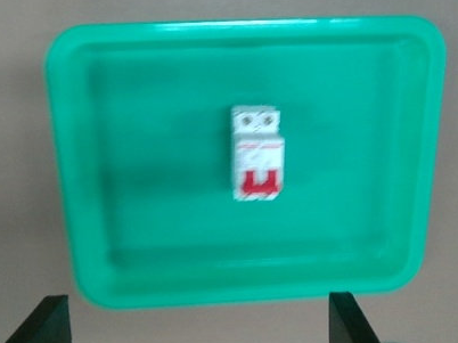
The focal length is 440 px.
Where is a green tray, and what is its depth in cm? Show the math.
Position in the image: (142, 94)
Endpoints: (60, 168), (434, 154)
Size in pixels = √((434 - 60)² + (168 - 154)²) = 374 px
Actual size ≈ 33.6 cm
Depth = focal length × actual size / size in pixels = 440 × 33.6 / 374 = 39.5 cm
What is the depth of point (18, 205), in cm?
41.4
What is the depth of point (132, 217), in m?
0.42
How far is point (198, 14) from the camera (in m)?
0.38
